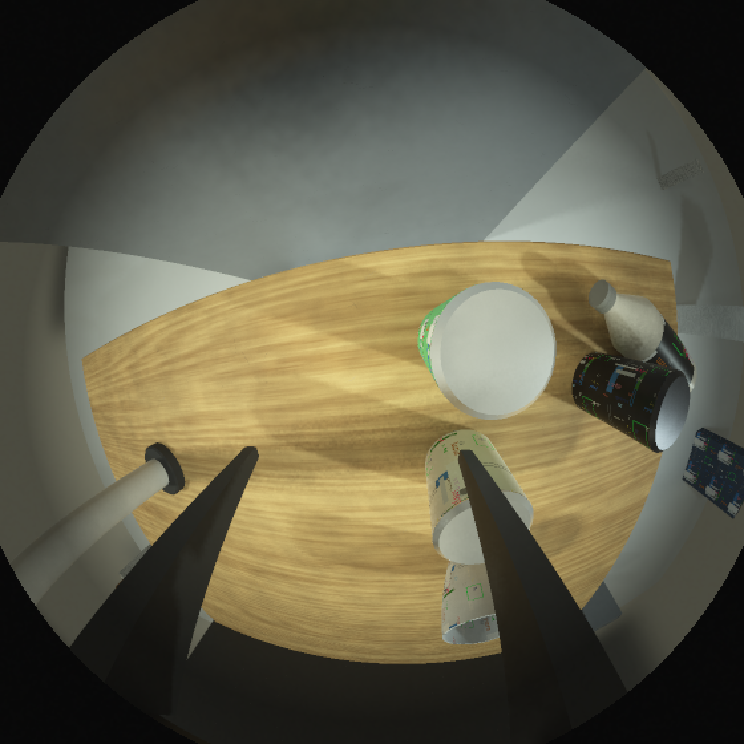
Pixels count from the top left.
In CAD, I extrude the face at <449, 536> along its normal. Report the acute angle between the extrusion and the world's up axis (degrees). 0 deg
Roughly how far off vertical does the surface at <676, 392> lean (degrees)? 90 deg
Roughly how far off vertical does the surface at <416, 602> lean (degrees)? 90 deg
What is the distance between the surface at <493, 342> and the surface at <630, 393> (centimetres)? 14.9 centimeters
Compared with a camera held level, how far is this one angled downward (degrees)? 78 deg
